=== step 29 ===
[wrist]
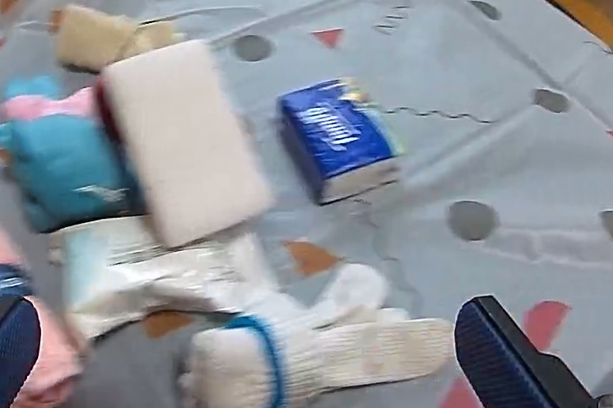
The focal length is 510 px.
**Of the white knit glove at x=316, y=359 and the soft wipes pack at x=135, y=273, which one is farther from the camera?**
The soft wipes pack

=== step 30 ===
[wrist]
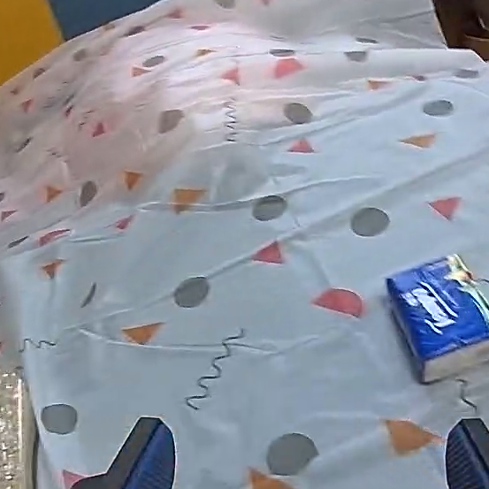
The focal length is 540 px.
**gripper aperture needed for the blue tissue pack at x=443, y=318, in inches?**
2 inches

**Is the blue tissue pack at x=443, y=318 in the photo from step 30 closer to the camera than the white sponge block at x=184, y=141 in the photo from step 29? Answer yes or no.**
No

